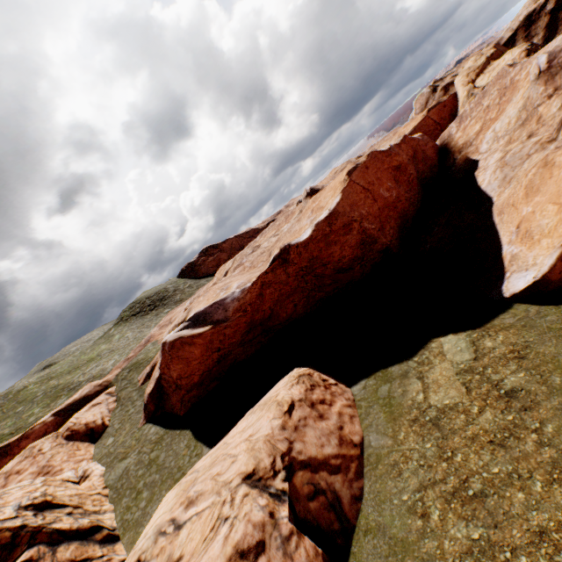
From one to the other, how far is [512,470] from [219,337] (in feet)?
55.5

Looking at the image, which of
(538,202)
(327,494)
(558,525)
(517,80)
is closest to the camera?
(558,525)

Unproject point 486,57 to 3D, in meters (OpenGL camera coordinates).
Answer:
(30.74, 33.50, -42.12)

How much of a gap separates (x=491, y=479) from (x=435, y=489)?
1.74 metres

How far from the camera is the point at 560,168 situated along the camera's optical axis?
1495 centimetres

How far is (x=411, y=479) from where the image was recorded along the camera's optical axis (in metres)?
10.2

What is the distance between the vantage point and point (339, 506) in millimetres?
10109

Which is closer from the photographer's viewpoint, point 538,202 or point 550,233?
point 550,233

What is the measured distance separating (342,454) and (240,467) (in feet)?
13.8

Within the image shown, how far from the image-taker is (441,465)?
10.1 metres

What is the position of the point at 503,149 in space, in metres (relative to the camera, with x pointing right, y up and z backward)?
(18.60, 10.97, -23.48)

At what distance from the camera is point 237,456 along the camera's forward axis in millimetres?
11602

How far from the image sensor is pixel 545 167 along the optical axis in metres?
16.0

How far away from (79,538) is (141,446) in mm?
6720

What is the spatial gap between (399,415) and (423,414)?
104 cm

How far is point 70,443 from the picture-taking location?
23.1 m

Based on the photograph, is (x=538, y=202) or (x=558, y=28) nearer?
(x=538, y=202)

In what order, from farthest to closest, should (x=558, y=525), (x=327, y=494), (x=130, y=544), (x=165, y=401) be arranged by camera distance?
(x=165, y=401), (x=130, y=544), (x=327, y=494), (x=558, y=525)

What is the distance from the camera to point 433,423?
11.6 metres

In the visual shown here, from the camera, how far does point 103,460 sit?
2111 centimetres

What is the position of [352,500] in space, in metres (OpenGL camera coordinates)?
(2.64, -8.10, -10.35)

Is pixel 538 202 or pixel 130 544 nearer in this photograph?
pixel 130 544

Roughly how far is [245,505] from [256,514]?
49 centimetres
